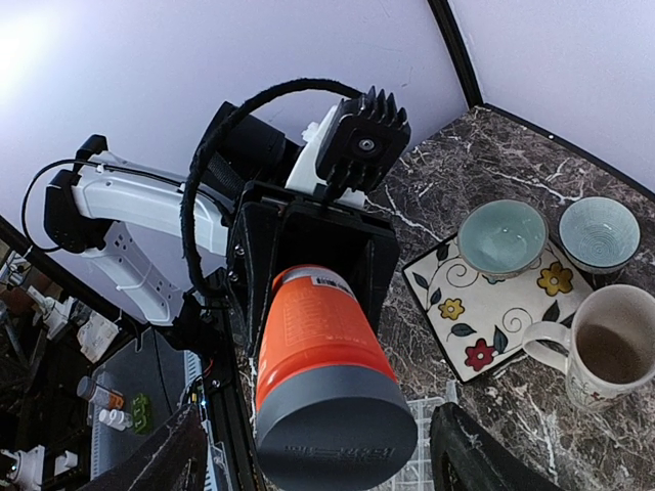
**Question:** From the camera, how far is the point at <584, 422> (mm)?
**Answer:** 270

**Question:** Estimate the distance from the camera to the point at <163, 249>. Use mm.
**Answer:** 737

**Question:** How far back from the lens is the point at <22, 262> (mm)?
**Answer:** 715

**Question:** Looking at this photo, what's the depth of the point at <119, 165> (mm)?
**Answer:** 331

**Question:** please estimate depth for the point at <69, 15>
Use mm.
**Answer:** 406

